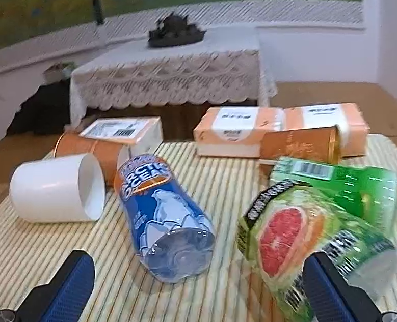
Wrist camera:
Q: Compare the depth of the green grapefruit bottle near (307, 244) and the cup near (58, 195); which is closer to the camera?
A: the green grapefruit bottle
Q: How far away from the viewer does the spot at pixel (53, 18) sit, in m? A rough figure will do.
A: 1.69 meters
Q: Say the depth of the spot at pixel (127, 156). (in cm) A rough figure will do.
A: 41 centimeters
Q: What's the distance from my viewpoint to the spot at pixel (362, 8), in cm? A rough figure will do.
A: 143 centimeters
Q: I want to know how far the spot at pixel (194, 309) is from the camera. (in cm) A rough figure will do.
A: 23 centimeters
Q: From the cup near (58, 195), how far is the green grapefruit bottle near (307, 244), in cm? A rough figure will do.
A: 25 centimeters
